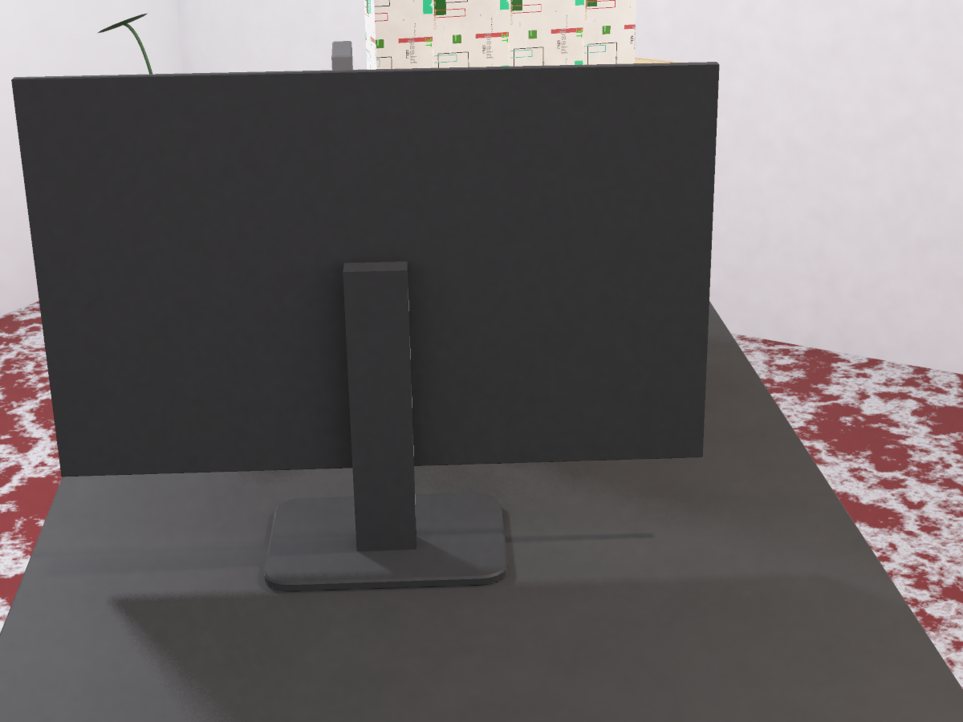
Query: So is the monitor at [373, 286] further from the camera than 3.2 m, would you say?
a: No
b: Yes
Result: a
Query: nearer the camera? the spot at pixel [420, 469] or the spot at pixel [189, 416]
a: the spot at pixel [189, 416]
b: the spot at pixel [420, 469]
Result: a
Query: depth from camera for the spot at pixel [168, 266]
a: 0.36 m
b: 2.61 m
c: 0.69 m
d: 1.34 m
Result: d
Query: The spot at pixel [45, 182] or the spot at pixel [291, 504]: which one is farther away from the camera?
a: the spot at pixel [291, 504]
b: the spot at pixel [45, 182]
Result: a
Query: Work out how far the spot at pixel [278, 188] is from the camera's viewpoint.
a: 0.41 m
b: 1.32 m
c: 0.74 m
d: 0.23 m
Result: b
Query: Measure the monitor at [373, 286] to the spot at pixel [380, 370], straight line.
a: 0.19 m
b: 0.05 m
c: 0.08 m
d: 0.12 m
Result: c
